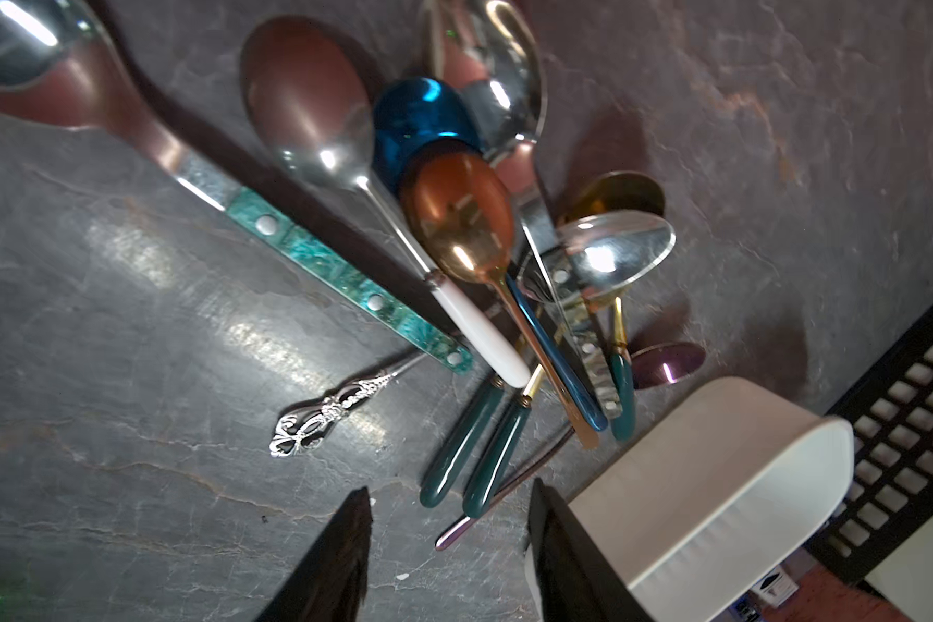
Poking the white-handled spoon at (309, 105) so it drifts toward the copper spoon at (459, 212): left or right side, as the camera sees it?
left
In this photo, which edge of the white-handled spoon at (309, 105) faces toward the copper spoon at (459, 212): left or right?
right
